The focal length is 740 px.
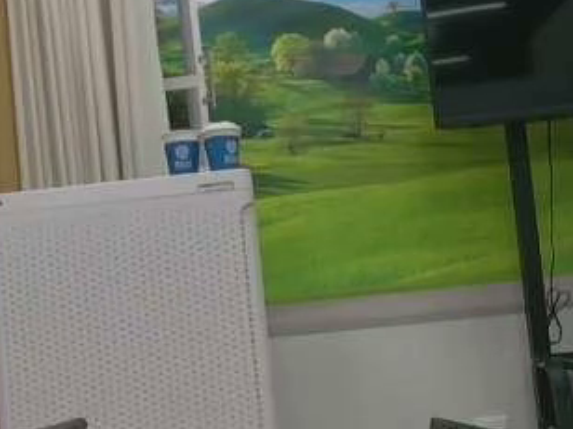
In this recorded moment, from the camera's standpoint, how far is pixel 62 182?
1791 mm

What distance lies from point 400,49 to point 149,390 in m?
1.128

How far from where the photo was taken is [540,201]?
6.427 feet

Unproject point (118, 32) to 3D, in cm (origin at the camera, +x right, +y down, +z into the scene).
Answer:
(-43.0, -46.2, 186.1)

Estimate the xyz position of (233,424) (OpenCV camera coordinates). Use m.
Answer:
(-0.105, 0.415, 1.416)

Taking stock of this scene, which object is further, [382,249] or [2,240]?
[382,249]

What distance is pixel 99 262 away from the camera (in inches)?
56.78

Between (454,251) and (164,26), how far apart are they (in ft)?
3.200

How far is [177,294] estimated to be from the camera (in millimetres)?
1440

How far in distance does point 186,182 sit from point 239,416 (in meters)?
0.477

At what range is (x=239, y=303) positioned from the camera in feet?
4.734

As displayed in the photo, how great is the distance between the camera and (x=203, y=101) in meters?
1.970

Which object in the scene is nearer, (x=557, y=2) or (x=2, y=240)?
(x=2, y=240)

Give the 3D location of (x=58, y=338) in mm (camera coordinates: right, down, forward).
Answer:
(-458, 250, 1425)

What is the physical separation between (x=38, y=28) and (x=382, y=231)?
1024 mm

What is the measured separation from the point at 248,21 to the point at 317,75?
0.236 meters

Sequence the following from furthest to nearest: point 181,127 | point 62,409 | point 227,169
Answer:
point 181,127 → point 227,169 → point 62,409

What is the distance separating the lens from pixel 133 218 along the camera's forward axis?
4.767 feet

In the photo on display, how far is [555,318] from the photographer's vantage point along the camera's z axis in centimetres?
192.1

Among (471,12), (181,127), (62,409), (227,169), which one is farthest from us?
(181,127)

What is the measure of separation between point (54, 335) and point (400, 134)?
1.039 meters

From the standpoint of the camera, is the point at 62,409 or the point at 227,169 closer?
the point at 62,409

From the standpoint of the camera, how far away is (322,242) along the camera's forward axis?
193.9 centimetres
